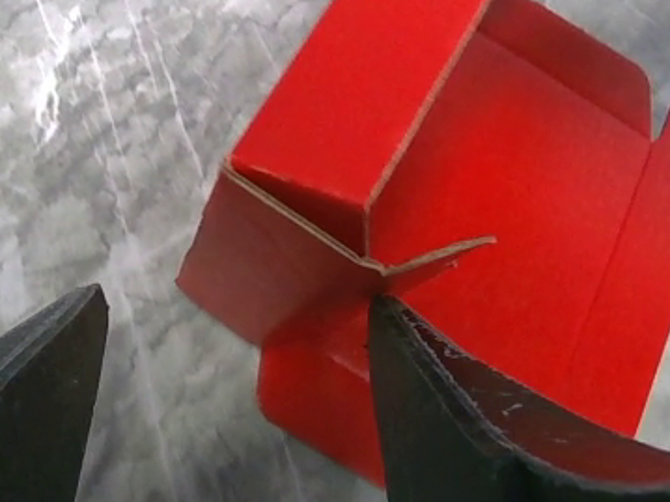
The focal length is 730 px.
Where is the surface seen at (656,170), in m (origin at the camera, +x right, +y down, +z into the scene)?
(0.099, -0.025, 0.234)

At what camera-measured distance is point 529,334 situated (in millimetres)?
197

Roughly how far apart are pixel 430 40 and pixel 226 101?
0.348 feet

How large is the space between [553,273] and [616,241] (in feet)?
0.084

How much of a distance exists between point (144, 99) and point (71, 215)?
0.134 ft

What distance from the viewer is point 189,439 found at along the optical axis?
0.172 metres

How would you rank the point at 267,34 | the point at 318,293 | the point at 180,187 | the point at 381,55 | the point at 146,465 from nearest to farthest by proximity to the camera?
the point at 381,55
the point at 318,293
the point at 146,465
the point at 180,187
the point at 267,34

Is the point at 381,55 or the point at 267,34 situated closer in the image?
the point at 381,55

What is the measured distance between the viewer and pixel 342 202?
106mm

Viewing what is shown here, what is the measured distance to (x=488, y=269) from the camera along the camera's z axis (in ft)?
0.660

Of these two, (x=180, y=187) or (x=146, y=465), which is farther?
(x=180, y=187)

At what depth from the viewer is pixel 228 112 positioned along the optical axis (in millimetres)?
208

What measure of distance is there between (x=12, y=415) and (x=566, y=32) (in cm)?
21.5

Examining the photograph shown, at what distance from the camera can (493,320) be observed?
0.196 m

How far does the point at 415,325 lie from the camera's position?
12.5 cm

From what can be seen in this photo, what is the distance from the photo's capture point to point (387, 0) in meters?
0.117

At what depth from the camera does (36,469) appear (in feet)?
0.346

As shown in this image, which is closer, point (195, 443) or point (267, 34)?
point (195, 443)

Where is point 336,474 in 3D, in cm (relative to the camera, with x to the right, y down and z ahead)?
(0.0, 5.5, 18.2)

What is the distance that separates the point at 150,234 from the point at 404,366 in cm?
9.6

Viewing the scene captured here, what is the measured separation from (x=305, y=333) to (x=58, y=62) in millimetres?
104

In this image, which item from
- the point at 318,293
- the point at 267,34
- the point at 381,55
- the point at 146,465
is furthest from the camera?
the point at 267,34

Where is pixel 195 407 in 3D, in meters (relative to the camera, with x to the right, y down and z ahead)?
(-0.034, 0.038, 0.175)
